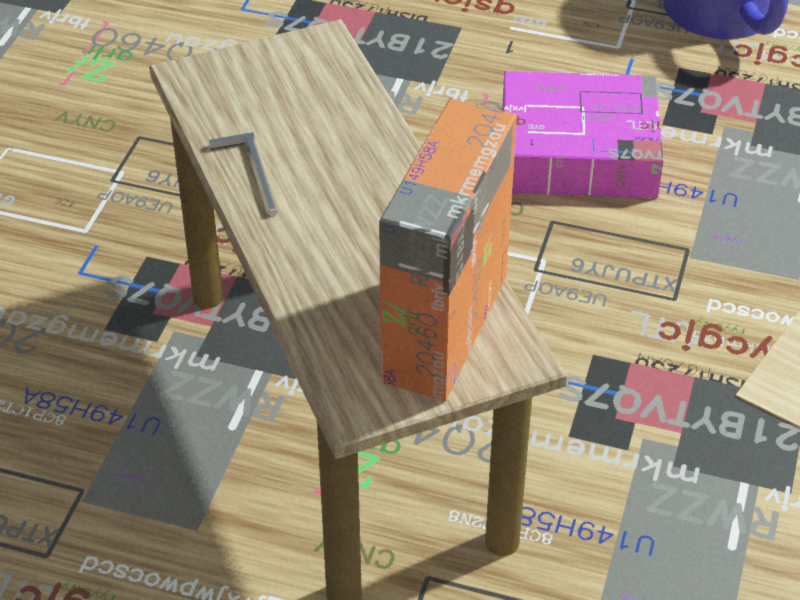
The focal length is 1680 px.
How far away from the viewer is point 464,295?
1.935 ft

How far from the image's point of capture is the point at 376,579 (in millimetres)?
710

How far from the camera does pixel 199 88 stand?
73.2 cm

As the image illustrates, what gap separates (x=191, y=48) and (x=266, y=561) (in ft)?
1.18

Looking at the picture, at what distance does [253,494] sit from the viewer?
0.74 meters

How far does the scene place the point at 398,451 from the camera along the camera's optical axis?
758mm

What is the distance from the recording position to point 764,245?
851 mm

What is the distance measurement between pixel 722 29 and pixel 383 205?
1.187 feet

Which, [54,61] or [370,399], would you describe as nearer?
[370,399]

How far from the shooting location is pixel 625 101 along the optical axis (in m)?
0.89

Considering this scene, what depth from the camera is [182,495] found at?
0.74 m

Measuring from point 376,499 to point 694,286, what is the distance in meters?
0.20

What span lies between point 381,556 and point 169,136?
11.78 inches

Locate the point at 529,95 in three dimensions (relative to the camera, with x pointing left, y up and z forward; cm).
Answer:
(-6.9, 10.8, 89.1)

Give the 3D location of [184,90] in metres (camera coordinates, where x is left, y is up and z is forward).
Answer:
(0.094, 0.091, 0.732)

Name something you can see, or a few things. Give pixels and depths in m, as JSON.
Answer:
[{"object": "box", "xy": [445, 247], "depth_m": 0.552}]

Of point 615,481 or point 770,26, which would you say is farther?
point 770,26

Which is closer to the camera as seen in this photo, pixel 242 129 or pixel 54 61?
pixel 242 129
